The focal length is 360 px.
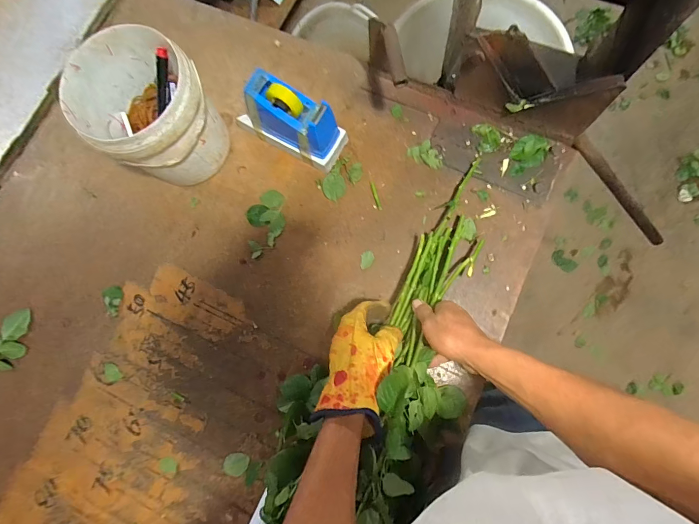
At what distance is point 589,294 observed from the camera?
3.991 ft

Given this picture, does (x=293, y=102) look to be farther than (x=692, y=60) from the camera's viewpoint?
No

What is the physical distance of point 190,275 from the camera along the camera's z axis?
1.924ft

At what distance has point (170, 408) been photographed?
1.812ft

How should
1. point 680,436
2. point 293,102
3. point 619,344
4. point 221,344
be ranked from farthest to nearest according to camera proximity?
1. point 619,344
2. point 221,344
3. point 293,102
4. point 680,436

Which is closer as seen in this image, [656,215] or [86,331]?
[86,331]

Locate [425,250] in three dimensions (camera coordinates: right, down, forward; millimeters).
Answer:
(114, -17, 535)

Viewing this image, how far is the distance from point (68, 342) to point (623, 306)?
59.93 inches

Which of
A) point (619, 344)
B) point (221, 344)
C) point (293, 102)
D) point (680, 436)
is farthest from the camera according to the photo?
point (619, 344)

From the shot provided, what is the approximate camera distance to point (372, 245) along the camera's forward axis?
57.7 cm

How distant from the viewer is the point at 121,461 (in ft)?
1.767

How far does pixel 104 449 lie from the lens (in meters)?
0.543

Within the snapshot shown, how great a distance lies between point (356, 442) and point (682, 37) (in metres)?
1.789

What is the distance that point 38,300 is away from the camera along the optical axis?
59.1 cm

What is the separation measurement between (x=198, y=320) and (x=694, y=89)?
175.8 cm

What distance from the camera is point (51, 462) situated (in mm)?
548

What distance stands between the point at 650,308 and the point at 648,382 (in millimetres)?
244

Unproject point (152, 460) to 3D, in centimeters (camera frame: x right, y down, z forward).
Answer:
(-29.9, 30.1, 53.9)

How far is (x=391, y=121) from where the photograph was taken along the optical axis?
1.969ft

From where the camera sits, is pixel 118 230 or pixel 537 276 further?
pixel 537 276

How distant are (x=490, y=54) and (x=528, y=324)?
101.2cm

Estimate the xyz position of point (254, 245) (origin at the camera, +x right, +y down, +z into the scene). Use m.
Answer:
(-0.156, -0.027, 0.583)

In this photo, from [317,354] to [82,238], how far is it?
452 millimetres
